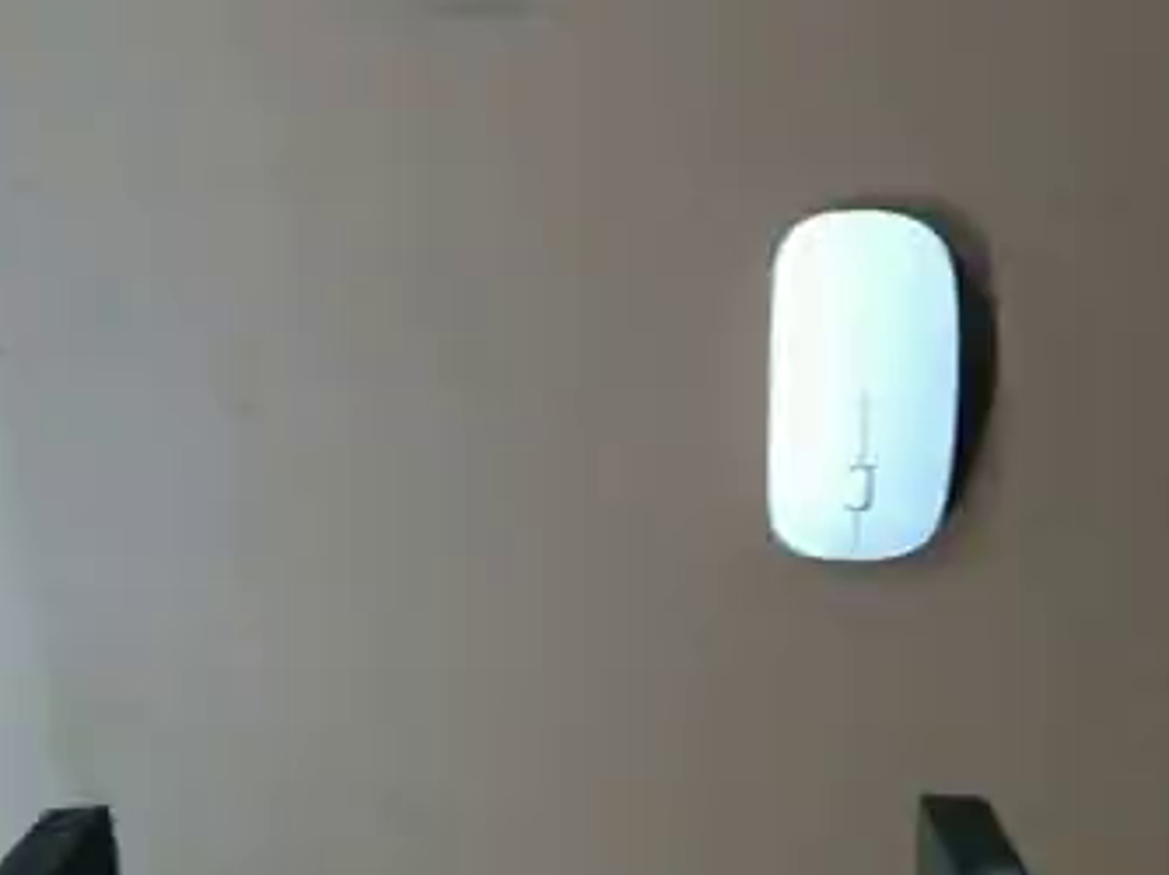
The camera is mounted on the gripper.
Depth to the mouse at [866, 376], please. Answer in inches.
16.5in

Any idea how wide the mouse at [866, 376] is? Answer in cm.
6.0cm

